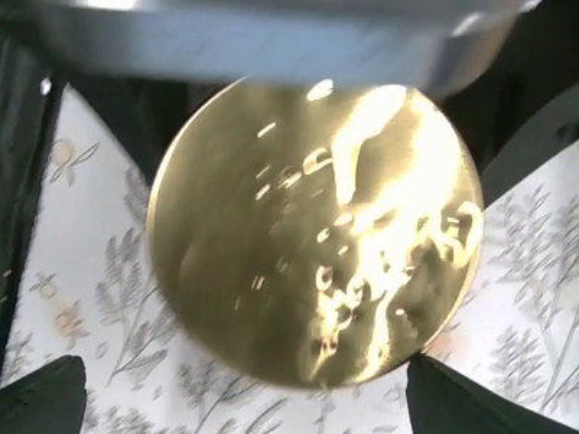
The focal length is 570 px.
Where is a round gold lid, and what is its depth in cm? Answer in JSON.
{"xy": [315, 217], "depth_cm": 13.6}
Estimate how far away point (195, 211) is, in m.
0.137
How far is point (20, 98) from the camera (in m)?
0.203
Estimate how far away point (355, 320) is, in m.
0.142
